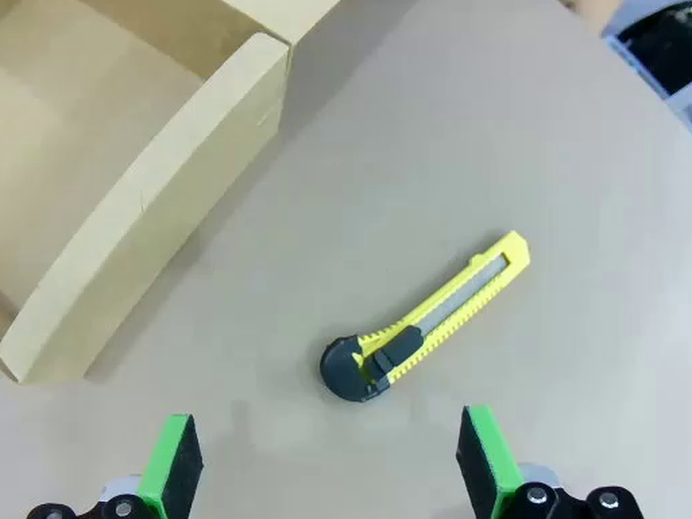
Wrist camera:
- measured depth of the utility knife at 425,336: 271 mm.
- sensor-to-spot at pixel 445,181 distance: 298 mm.
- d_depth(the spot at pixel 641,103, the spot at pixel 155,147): 177 mm.
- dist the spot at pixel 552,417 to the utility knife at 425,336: 105 mm.
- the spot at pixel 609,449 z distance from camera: 287 mm.
